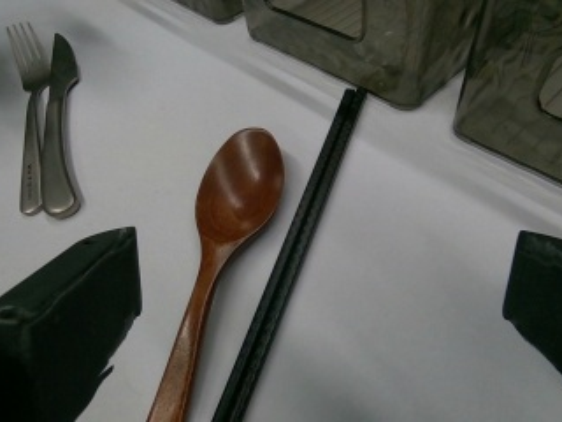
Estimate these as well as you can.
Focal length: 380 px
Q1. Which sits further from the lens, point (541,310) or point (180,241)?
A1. point (180,241)

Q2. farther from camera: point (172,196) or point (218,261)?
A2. point (172,196)

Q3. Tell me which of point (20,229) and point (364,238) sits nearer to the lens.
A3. point (364,238)

